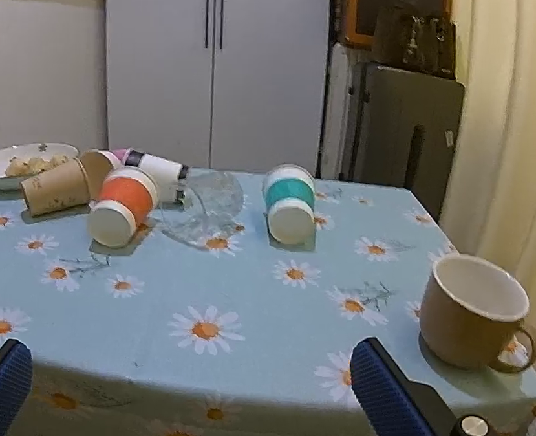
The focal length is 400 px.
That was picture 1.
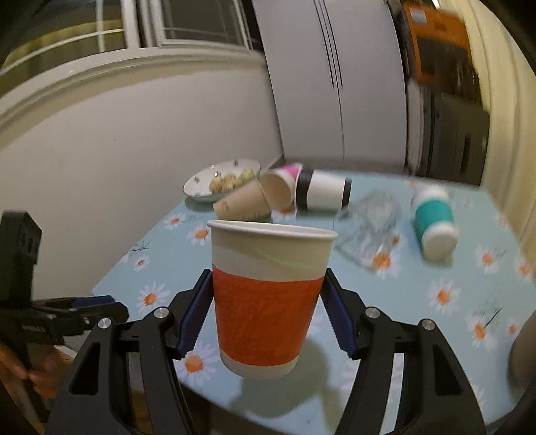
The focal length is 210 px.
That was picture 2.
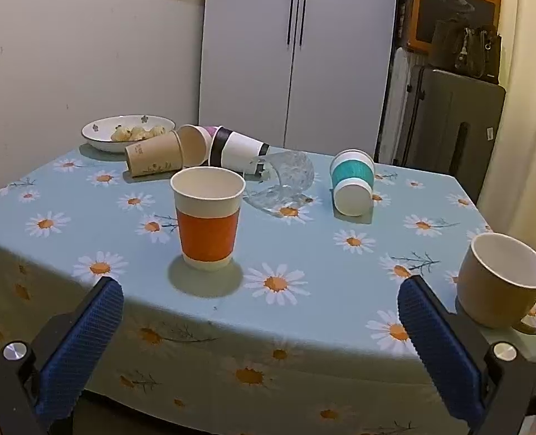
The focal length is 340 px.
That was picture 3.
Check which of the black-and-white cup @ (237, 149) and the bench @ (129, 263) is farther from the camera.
The black-and-white cup
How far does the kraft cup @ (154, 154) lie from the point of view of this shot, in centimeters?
Roughly 52cm
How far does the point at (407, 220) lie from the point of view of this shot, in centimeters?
Roughly 49cm
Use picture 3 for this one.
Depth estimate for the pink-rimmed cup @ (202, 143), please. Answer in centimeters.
Roughly 56cm
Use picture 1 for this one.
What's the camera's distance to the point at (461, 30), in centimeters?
Roughly 121cm
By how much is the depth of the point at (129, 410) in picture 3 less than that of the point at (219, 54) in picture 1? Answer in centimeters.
109cm
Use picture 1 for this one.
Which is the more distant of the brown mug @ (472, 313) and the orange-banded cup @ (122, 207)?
The orange-banded cup
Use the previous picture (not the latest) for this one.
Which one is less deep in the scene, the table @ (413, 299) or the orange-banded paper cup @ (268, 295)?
The orange-banded paper cup
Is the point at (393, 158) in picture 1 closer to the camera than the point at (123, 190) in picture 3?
No
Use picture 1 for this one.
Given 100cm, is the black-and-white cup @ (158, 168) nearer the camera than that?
Yes
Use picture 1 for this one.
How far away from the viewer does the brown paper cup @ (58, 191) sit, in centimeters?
Roughly 48cm
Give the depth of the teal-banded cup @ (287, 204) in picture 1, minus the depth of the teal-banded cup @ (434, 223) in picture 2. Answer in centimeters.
27cm
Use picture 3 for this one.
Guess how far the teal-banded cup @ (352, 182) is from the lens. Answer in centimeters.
Roughly 46cm
